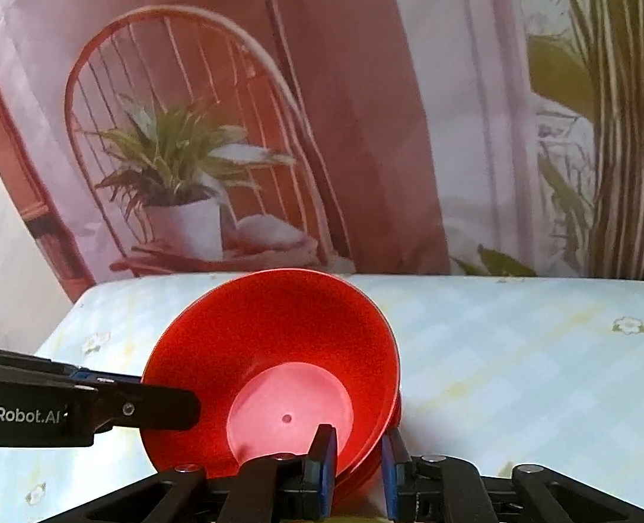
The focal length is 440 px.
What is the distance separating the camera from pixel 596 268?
1.185 ft

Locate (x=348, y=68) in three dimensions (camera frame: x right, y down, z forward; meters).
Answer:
(0.020, -0.172, 0.368)

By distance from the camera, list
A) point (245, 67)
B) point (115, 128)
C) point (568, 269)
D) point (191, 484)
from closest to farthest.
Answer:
point (191, 484)
point (568, 269)
point (245, 67)
point (115, 128)

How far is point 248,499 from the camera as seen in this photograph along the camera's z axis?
0.07 m

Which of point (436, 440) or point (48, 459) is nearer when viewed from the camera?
point (436, 440)

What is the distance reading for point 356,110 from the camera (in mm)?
390

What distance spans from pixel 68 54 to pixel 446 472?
25.32 inches

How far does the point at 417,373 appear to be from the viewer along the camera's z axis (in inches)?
10.90

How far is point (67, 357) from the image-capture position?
44.1 cm

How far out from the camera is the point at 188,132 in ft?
1.59

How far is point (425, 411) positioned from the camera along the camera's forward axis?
0.25 meters

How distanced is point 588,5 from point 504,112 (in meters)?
0.12

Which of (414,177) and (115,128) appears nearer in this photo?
(414,177)

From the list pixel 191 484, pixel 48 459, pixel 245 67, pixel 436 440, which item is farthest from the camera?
pixel 245 67

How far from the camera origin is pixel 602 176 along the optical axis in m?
0.31

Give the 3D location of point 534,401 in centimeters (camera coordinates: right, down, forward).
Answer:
(12.3, 7.9, 22.8)

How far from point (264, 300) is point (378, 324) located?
2.27 inches

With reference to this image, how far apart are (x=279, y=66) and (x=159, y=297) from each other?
28.0 cm

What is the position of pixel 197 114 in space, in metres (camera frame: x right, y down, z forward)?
(-0.139, -0.166, 0.466)

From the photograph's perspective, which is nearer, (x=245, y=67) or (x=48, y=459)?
(x=48, y=459)

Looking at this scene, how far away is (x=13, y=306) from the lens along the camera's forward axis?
92.7cm

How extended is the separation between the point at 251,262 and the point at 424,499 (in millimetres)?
487

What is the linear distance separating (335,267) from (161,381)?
0.35 metres
